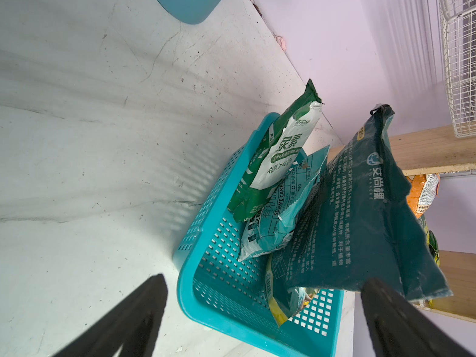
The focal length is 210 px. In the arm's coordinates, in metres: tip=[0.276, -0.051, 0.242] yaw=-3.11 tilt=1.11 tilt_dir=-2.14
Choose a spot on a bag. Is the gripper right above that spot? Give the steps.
Bag: pixel (289, 130)
Spot straight below the gripper: (120, 269)
Error right in the picture: about 0.081 m
Error up in the picture: about 0.131 m
Picture right, in the arm's axes = (cos(yaw), sin(yaw)) = (cos(-3.11), sin(-3.11)) = (-1.000, -0.032)
Picture up, in the arm's axes = (-sin(yaw), cos(yaw)) = (0.032, -1.000)
Move = error right * picture right + error up * picture up = 0.081 * (-1.000, -0.032) + 0.131 * (0.032, -1.000) = (-0.077, -0.134) m
New position = tip + move = (0.276, -0.051) + (-0.077, -0.134) = (0.199, -0.185) m
Length of the move = sqrt((-0.077)^2 + (-0.134)^2) = 0.155 m
Lined up (within 0.02 m)? 0.155 >= 0.02, so no
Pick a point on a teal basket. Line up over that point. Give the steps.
Teal basket: pixel (220, 285)
Spot straight below the gripper: (120, 269)
Error right in the picture: about 0.138 m
Error up in the picture: about -0.028 m
Picture right, in the arm's axes = (cos(yaw), sin(yaw)) = (cos(-3.11), sin(-3.11)) = (-1.000, -0.032)
Picture up, in the arm's axes = (-sin(yaw), cos(yaw)) = (0.032, -1.000)
Move = error right * picture right + error up * picture up = 0.138 * (-1.000, -0.032) + (-0.028) * (0.032, -1.000) = (-0.139, 0.024) m
New position = tip + move = (0.276, -0.051) + (-0.139, 0.024) = (0.137, -0.027) m
Length of the move = sqrt((-0.139)^2 + 0.024^2) = 0.141 m
Already lined up (within 0.02 m)? 0.141 >= 0.02, so no
